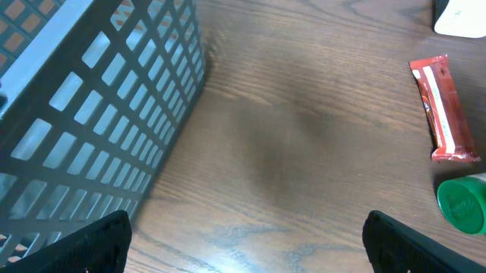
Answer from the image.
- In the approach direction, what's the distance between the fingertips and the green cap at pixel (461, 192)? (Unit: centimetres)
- Close to 16.2 cm.
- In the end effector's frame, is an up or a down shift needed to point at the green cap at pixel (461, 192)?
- Go down.
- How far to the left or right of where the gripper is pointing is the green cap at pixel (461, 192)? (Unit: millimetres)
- About 259 mm to the right.
